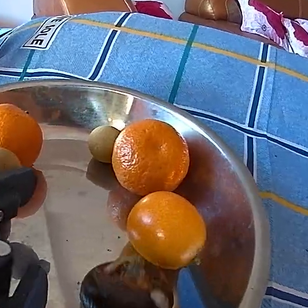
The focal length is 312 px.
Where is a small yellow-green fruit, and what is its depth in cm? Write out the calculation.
Position in the image: (103, 143)
Edge pixels: (96, 160), (106, 125)
Apparent size = sqrt((106 - 96)^2 + (160 - 125)^2) = 36 px
Physical size ≈ 2.5 cm
Distance from the camera = focal length * physical size / apparent size = 312 * 2.5 / 36 = 21.7 cm
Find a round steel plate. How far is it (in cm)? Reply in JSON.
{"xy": [239, 197], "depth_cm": 16.0}
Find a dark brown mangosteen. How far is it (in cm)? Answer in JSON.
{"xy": [125, 303], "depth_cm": 12.0}
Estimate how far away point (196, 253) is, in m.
0.146
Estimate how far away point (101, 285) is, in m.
0.125
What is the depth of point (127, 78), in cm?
28.9
